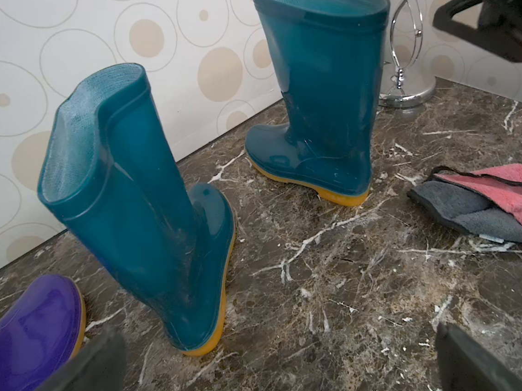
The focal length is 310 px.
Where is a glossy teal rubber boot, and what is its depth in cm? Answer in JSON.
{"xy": [157, 231], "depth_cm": 24.1}
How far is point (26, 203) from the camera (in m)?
0.515
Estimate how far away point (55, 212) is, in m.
0.159
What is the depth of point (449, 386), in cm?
9.0
